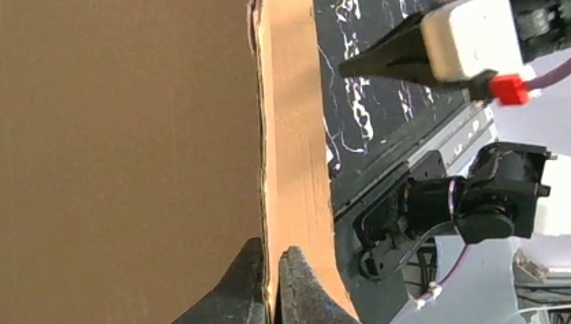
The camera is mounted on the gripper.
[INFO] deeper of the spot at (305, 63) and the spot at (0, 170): spot at (305, 63)
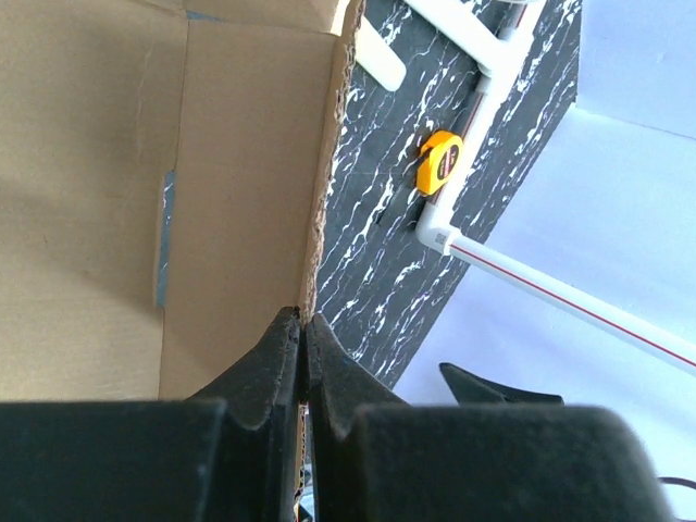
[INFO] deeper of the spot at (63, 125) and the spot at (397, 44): spot at (397, 44)
